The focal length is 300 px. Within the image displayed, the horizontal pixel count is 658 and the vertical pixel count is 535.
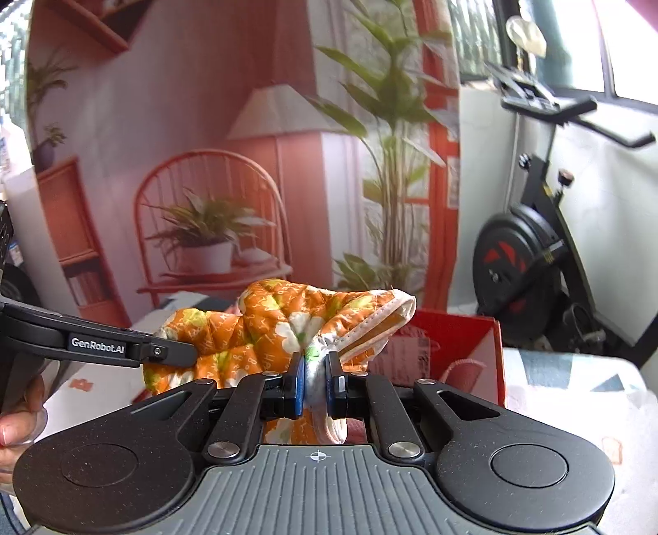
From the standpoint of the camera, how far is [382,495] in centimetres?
4.4

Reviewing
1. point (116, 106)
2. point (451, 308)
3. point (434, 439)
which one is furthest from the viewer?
point (451, 308)

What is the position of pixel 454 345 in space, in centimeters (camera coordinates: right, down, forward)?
(15.9, 6.5, 31.8)

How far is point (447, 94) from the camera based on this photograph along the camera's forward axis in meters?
0.641

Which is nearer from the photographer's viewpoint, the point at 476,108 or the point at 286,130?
the point at 286,130

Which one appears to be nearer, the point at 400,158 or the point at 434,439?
the point at 434,439

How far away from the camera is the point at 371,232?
2.668ft

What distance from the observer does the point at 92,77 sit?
1.645ft

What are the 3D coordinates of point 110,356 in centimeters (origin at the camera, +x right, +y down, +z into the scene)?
(-10.9, 3.7, 13.6)

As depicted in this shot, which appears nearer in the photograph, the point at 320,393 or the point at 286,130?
the point at 320,393

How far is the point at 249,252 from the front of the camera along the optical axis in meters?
0.810

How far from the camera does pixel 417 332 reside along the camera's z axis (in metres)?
0.332

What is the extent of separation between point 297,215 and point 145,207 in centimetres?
40.8

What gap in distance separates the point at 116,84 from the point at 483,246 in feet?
4.345

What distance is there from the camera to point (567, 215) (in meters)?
0.771

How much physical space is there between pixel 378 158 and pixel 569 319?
0.598 metres

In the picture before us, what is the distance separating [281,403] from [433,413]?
4.7 centimetres

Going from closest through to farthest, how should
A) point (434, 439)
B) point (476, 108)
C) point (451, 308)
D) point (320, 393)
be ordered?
point (434, 439) → point (320, 393) → point (476, 108) → point (451, 308)

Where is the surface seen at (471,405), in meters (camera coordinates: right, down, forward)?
(0.044, 0.033, 0.074)

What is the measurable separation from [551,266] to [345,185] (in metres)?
0.653

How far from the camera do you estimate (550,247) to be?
698 mm

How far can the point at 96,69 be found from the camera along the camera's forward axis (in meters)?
0.492

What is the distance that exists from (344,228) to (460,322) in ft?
1.772
